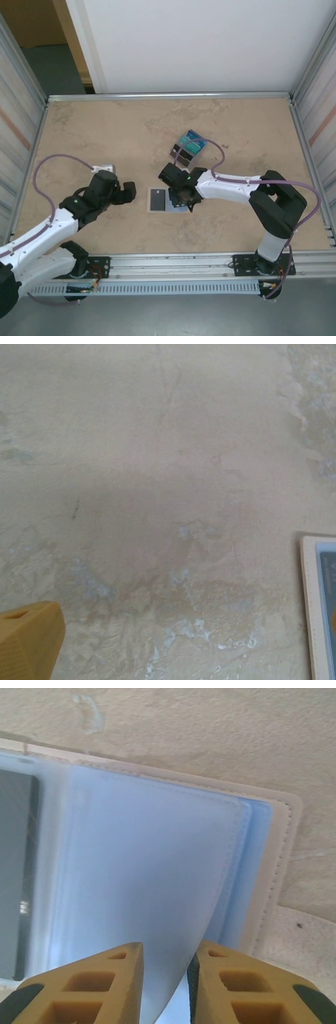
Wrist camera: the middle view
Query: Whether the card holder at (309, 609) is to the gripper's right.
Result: yes
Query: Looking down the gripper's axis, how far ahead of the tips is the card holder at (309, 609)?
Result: approximately 72 mm
